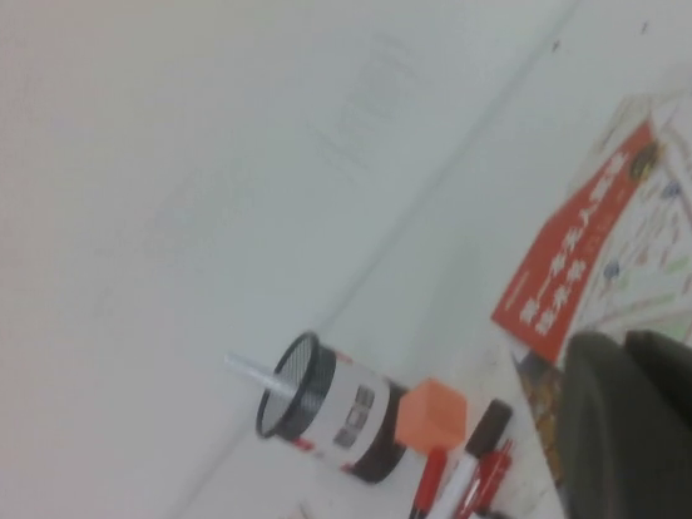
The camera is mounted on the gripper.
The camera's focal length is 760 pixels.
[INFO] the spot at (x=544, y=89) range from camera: 27.2 inches
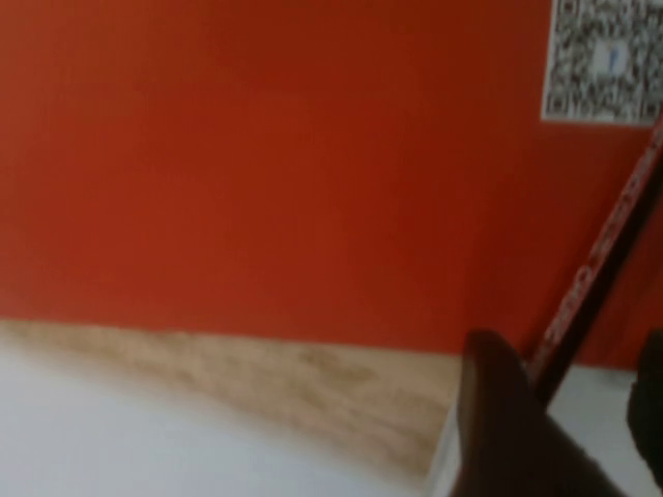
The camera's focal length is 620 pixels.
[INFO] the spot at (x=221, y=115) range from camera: 5.0 inches
